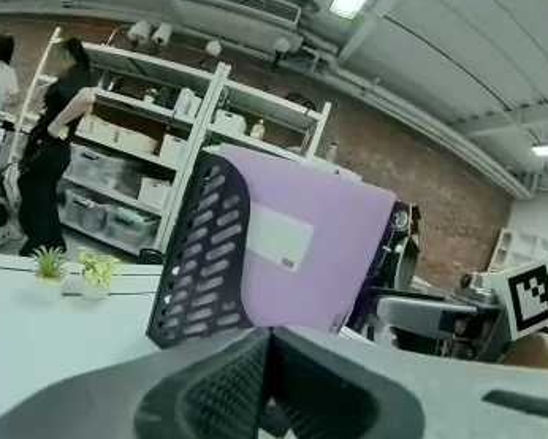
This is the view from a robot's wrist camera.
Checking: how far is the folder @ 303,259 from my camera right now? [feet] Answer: ~0.9ft.
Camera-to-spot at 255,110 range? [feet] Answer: ~8.1ft.
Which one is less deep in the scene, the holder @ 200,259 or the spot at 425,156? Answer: The holder @ 200,259.
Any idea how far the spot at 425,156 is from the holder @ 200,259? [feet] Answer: ~11.7ft.
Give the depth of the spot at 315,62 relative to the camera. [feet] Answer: ~7.4ft.
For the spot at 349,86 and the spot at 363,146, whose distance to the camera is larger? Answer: The spot at 363,146.
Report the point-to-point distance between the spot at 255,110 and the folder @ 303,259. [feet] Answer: ~8.3ft.
